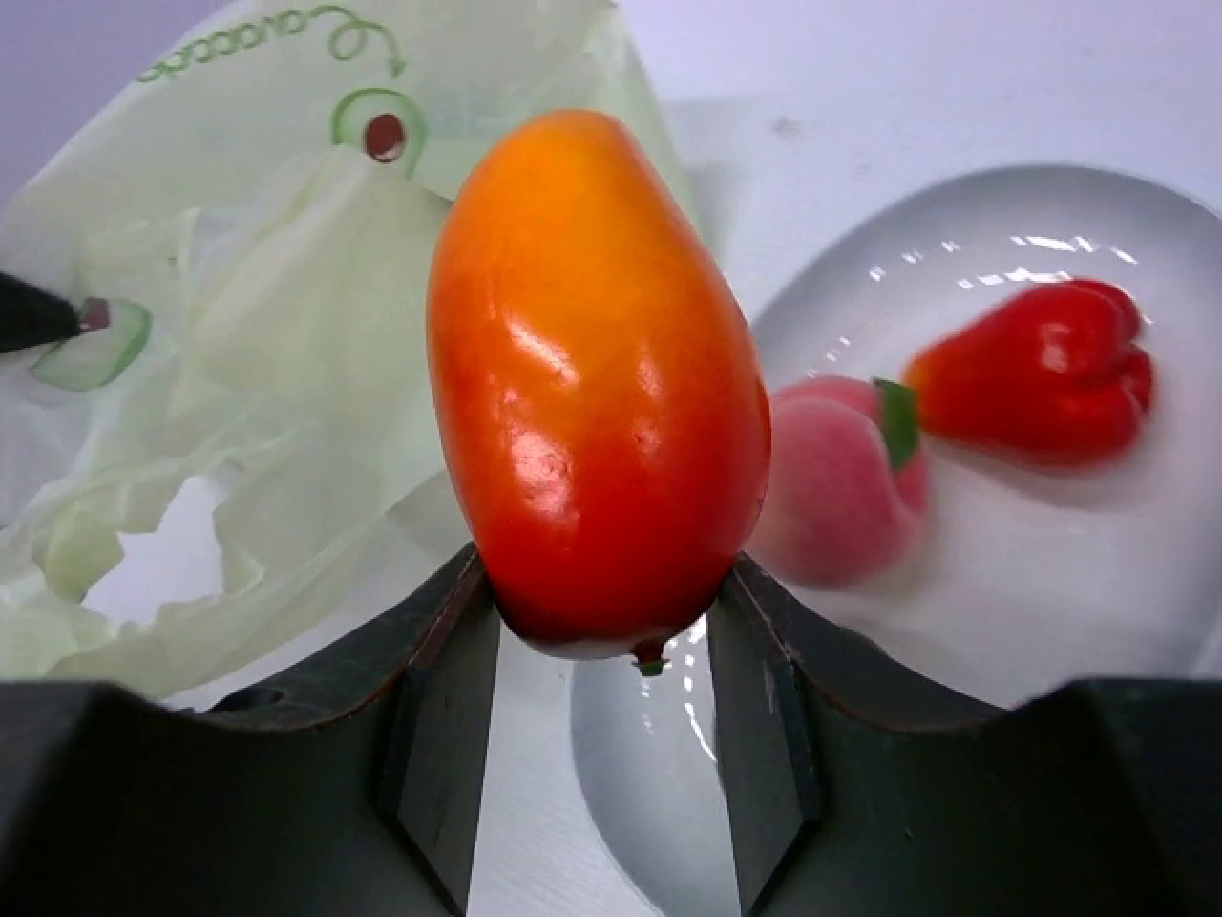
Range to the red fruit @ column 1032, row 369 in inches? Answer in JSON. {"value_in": 9.1}
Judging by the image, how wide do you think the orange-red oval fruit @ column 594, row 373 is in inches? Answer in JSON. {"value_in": 2.1}
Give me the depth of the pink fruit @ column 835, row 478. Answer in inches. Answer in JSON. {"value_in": 9.2}
